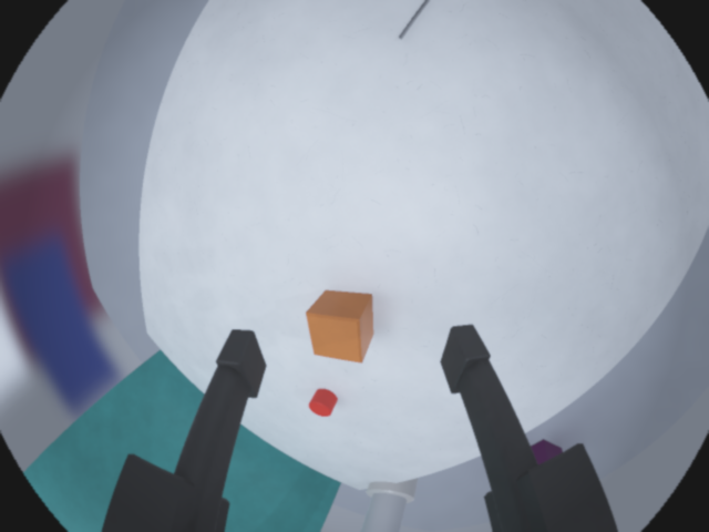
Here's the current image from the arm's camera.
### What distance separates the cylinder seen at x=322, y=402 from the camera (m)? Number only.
0.211

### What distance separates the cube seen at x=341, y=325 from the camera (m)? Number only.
0.145

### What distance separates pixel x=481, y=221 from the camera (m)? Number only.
0.132

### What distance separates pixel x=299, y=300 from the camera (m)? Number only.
0.195

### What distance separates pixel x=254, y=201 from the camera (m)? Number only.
0.174

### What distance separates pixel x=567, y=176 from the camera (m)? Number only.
0.103

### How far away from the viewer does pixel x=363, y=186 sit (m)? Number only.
0.147

